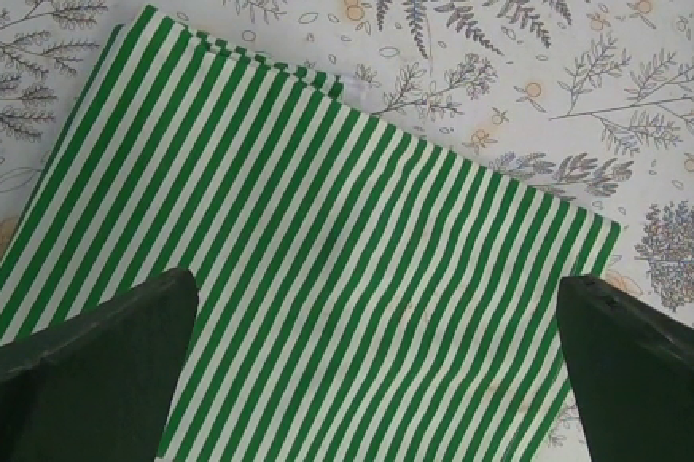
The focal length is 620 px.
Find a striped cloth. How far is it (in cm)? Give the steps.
Pixel: (373, 379)
Edge pixels: (44, 174), (559, 407)
Span in pixels = √((559 − 44)² + (407 − 174)²) = 565 px
Actual span ≈ 27.1 cm
Distance from the camera = focal length × actual span ÷ span in pixels = 620 × 27.1 ÷ 565 = 29.7 cm
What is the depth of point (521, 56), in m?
0.341
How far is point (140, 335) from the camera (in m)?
0.117
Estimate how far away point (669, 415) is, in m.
0.095
